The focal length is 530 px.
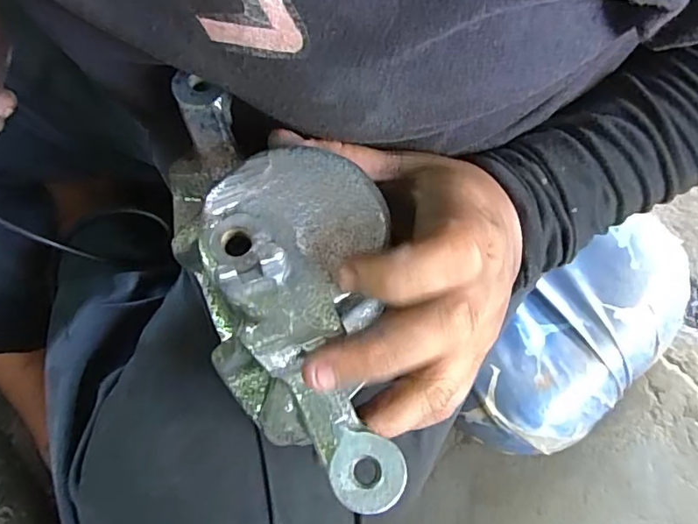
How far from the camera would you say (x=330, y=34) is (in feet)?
0.474

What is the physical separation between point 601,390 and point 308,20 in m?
0.410

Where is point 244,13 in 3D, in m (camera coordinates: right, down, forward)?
(-0.029, -0.070, 0.147)

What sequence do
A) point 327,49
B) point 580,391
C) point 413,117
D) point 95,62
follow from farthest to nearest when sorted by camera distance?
point 580,391 → point 95,62 → point 413,117 → point 327,49

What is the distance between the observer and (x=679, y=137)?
0.232 meters

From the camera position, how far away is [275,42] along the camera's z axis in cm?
15.2

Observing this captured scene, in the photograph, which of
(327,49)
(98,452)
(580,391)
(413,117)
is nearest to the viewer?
(327,49)

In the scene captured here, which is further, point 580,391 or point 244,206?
point 580,391

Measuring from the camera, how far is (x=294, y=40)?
15.0cm

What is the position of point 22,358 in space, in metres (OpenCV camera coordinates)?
(-0.257, 0.076, 0.414)

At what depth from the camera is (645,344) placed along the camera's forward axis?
17.76 inches

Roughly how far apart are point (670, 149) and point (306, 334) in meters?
0.183

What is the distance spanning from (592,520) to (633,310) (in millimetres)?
183

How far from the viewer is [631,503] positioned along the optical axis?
46.3 cm

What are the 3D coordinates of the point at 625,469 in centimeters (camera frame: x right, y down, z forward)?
(24.2, 18.1, 47.1)

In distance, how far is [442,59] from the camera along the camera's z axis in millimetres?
152

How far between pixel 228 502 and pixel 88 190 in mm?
335

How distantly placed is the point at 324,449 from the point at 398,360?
0.040m

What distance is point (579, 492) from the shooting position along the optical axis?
18.37 inches

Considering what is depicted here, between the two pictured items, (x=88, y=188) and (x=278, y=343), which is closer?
(x=278, y=343)

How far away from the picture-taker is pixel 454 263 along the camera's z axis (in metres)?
0.152

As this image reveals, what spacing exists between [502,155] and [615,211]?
0.059 metres
